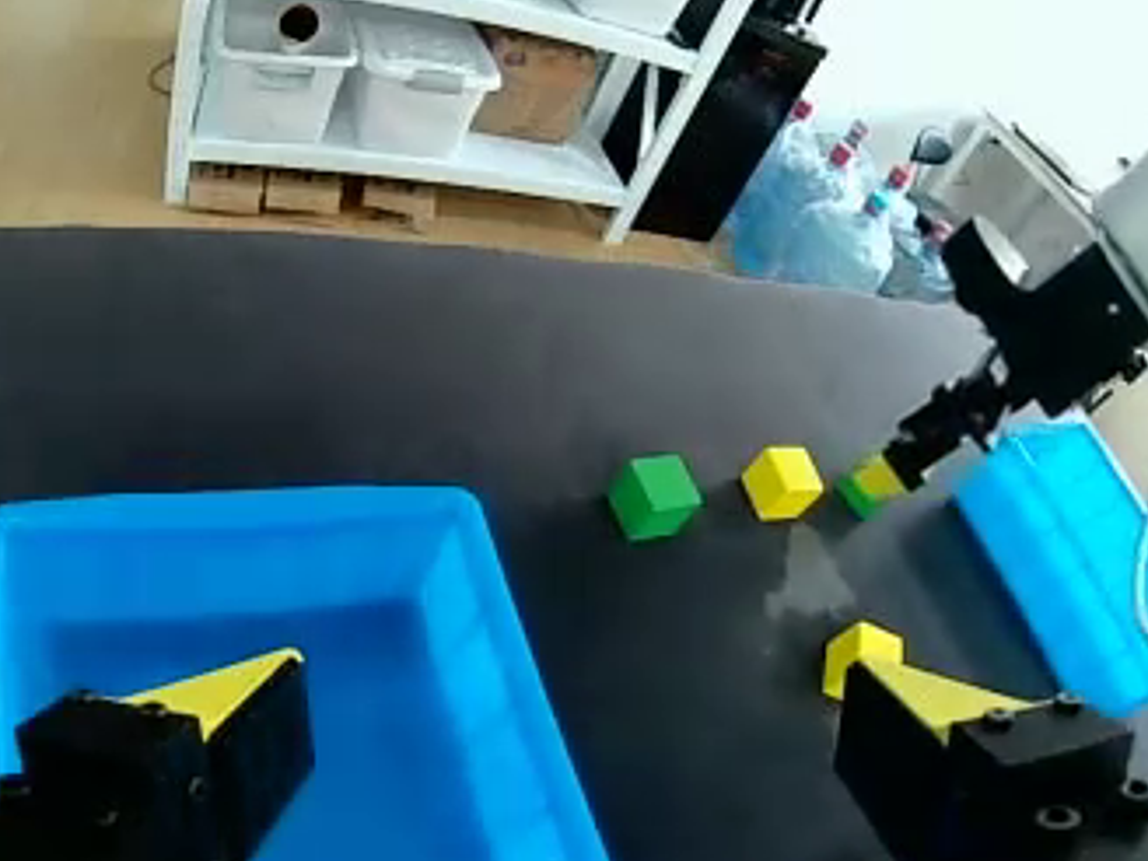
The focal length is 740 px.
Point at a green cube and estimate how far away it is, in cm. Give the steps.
Position in the image: (652, 502)
Opposite edges: (635, 459), (673, 535)
Size in pixels = sqrt((673 - 635)^2 + (535 - 459)^2) = 85 px
Physical size: about 4.3 cm
Depth = focal length * physical size / size in pixels = 740 * 4.3 / 85 = 37.4 cm
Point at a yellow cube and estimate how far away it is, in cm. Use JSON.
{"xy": [785, 484], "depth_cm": 39.0}
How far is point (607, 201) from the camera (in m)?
1.798
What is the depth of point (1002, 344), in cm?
34.3
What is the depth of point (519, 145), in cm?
176.2
